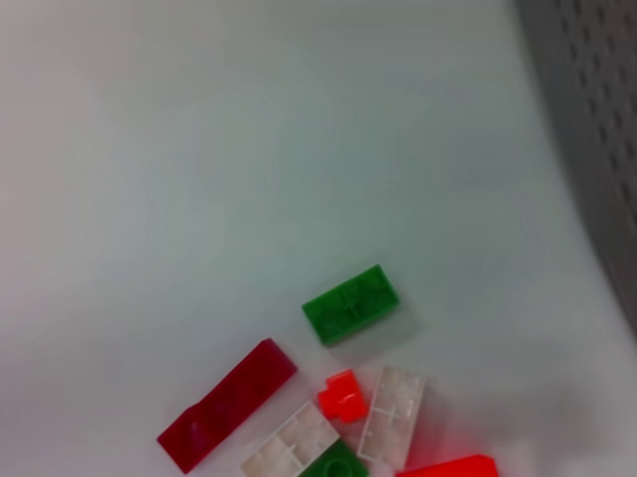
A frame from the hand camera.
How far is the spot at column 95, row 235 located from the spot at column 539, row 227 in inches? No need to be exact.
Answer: 7
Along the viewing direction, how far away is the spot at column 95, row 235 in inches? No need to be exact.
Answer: 9
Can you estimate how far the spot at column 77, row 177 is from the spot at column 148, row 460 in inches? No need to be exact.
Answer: 4
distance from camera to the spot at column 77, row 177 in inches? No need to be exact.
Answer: 9
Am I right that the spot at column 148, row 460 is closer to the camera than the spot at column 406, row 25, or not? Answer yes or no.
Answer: yes
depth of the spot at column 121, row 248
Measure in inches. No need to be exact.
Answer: 9
